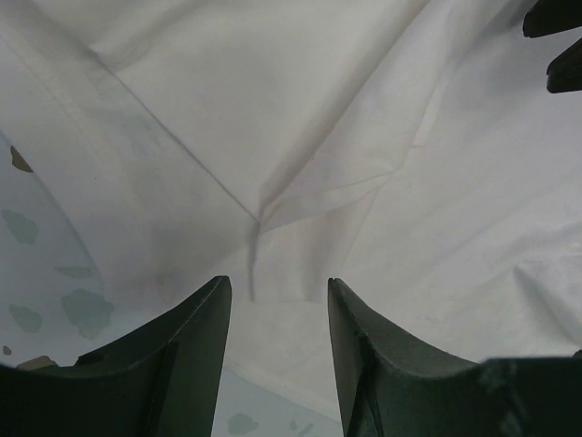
(1) What is the distance between the camera and point (39, 175)?
Solution: 6.0 inches
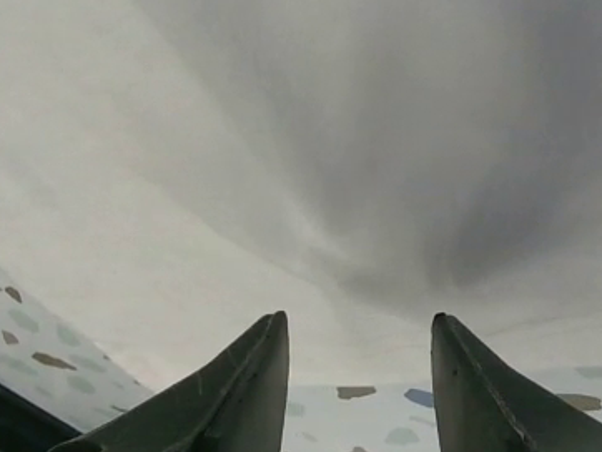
(2) What is the distance between the camera and point (451, 102)?
Solution: 4.7 inches
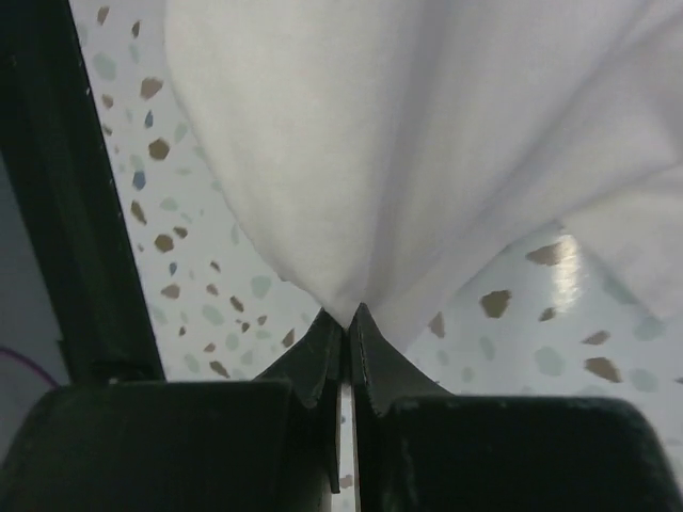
(3) What is the distance between the camera and point (22, 266)?
Solution: 15.1 inches
